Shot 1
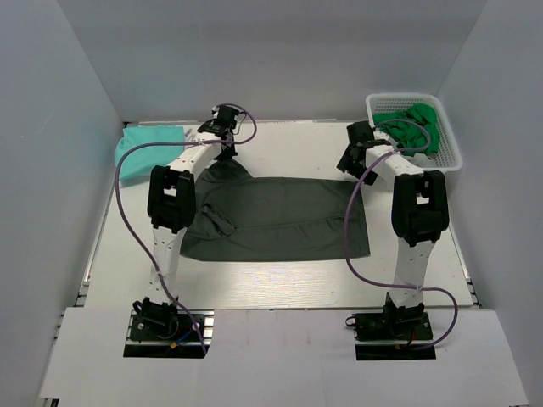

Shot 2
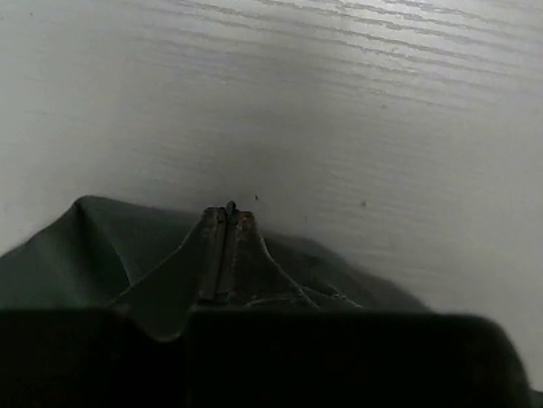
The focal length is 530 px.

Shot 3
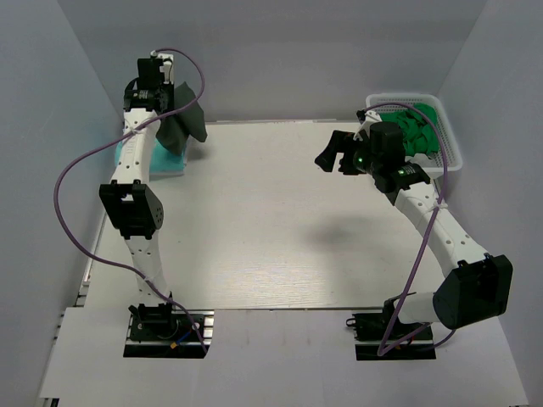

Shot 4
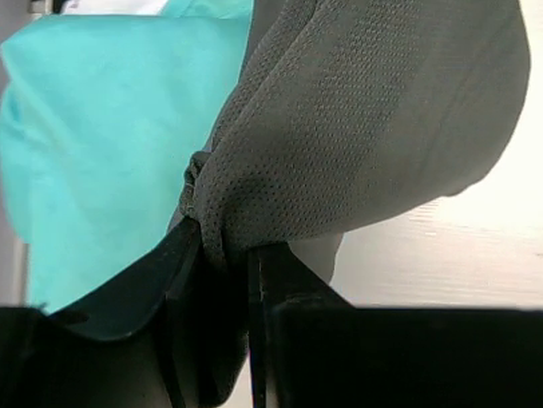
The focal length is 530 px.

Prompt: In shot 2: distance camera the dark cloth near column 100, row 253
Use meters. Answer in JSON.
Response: {"value_m": 0.188}

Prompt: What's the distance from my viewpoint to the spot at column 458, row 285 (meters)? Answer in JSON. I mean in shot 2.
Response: {"value_m": 0.192}

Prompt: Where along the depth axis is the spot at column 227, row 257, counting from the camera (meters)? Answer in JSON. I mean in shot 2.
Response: {"value_m": 0.106}

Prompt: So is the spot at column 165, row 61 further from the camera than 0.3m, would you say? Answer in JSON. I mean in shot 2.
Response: {"value": false}

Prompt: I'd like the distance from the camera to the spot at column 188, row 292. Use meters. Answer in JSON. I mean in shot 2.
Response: {"value_m": 0.088}

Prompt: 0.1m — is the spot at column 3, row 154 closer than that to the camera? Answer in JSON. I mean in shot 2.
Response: {"value": false}

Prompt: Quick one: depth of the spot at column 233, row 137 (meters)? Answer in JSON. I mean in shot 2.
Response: {"value_m": 0.178}

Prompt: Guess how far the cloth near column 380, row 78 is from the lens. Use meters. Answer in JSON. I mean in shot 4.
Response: {"value_m": 0.134}

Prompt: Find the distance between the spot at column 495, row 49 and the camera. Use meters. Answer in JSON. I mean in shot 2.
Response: {"value_m": 0.166}

